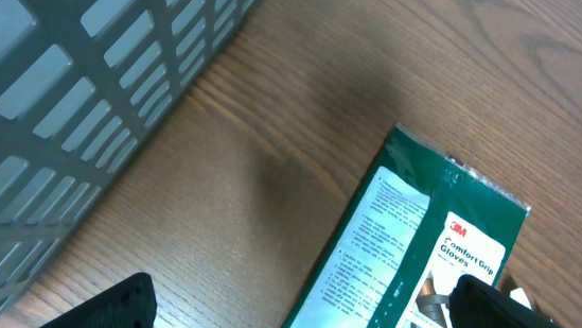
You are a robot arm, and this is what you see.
Figure out the distance from the fingertips to the package.
(A) 12.3 centimeters
(B) 65.0 centimeters
(C) 21.4 centimeters
(D) 37.3 centimeters
(C)
Sideways adjustment for the grey basket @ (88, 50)?
(A) 7.3 centimeters to the right
(B) 7.3 centimeters to the left
(B)
In the gripper's own frame, what's the up/down move from the current aim to the grey basket?
(A) 5.8 centimeters up
(B) 5.8 centimeters down
(A)
